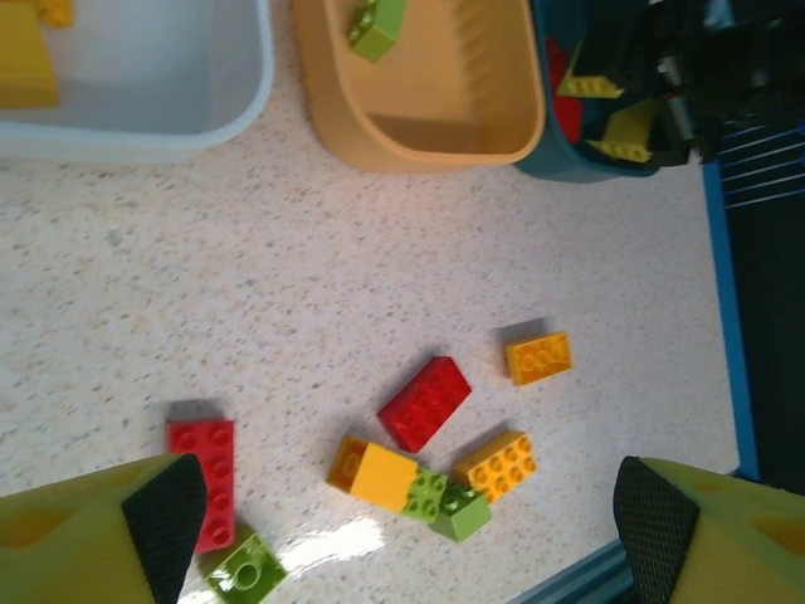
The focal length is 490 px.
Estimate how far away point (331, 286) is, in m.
0.32
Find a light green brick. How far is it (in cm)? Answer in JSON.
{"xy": [425, 491], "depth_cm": 31.8}
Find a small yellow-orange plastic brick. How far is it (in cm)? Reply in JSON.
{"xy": [535, 359], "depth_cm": 38.3}
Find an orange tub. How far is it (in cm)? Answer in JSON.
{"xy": [454, 100], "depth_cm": 38.2}
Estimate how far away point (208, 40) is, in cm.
27.6
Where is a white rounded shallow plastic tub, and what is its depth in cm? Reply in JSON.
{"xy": [164, 78], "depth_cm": 26.5}
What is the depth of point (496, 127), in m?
0.37
